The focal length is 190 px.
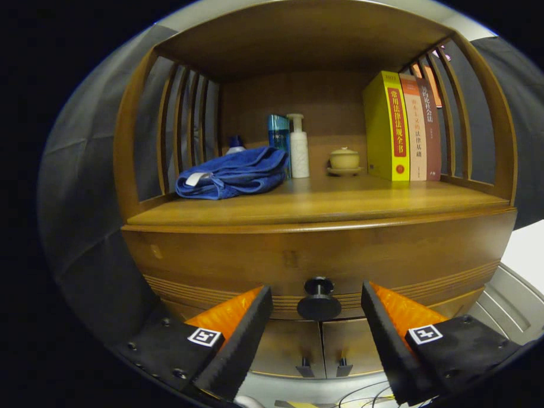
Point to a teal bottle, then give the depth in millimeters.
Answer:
(277,136), 435 millimeters

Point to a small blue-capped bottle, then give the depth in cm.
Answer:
(236, 146), 50.2 cm

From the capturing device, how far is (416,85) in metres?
0.243

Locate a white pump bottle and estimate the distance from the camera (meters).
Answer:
(297, 147), 0.445 meters

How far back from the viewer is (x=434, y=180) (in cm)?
28.1

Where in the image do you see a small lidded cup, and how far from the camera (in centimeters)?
(344, 160), 39.7 centimeters

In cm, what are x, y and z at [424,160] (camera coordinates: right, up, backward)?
(28.3, 10.3, -27.8)

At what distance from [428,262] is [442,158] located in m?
0.285

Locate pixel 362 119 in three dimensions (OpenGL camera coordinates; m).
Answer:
(0.238, 0.281, -0.456)

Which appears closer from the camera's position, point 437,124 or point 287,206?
point 287,206

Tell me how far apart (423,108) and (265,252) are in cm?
40.7

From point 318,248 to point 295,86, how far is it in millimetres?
548

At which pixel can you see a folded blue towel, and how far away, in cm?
(233, 174), 28.8 cm

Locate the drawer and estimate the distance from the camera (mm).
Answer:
(407, 253), 147 mm

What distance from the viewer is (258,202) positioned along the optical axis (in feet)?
0.778

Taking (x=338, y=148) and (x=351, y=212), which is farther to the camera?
(x=338, y=148)

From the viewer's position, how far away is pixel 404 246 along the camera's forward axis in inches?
5.78

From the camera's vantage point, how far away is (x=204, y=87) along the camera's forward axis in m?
0.416

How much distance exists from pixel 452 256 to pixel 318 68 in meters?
0.619

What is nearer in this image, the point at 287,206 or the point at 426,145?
the point at 287,206

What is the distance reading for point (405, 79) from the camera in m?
0.247

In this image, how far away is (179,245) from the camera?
0.199 m

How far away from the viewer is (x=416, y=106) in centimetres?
25.6
